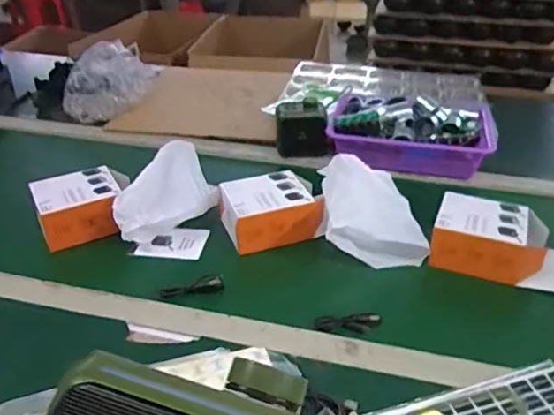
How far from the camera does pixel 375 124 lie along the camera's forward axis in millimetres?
878

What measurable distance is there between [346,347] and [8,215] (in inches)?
20.88

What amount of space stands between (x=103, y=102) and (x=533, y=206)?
875 millimetres

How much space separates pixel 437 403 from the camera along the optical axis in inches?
19.75

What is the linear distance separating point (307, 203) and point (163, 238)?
0.692 ft

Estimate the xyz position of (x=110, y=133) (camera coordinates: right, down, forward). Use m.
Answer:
(-0.332, -0.147, 1.073)

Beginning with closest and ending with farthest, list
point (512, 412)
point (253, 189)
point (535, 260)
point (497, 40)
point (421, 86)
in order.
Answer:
point (512, 412) → point (535, 260) → point (253, 189) → point (421, 86) → point (497, 40)

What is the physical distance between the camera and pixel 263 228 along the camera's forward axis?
72.1 centimetres

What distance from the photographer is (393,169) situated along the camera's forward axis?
2.968 feet

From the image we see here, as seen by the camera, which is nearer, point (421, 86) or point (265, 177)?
point (265, 177)

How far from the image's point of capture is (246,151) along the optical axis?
0.980 metres

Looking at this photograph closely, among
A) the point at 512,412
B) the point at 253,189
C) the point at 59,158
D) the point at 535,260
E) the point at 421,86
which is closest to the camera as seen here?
the point at 512,412

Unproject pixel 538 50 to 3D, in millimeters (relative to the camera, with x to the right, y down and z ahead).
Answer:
(1163, -697, 2350)

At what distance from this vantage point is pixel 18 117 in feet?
3.778

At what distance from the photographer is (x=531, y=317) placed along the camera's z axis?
2.325ft

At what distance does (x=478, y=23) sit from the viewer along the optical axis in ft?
7.607

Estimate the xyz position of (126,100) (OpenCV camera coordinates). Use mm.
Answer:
(-319, -228, 1139)

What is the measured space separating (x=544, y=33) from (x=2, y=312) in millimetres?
2431

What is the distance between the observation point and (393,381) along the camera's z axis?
0.532m

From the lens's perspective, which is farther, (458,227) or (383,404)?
(458,227)

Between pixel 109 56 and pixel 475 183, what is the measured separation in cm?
78.2

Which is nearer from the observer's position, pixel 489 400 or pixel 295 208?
pixel 489 400

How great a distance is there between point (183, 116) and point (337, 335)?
68.0cm
